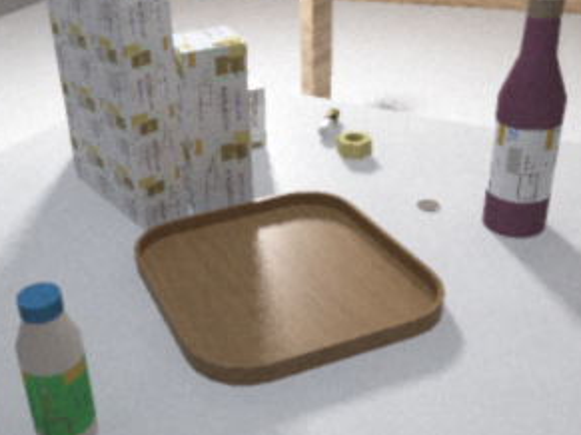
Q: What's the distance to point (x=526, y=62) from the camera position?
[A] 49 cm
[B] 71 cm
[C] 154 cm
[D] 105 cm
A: [B] 71 cm
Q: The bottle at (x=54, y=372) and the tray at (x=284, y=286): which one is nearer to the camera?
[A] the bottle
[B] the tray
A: [A] the bottle
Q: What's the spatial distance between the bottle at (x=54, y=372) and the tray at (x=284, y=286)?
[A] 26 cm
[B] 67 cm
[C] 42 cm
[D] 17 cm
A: [A] 26 cm
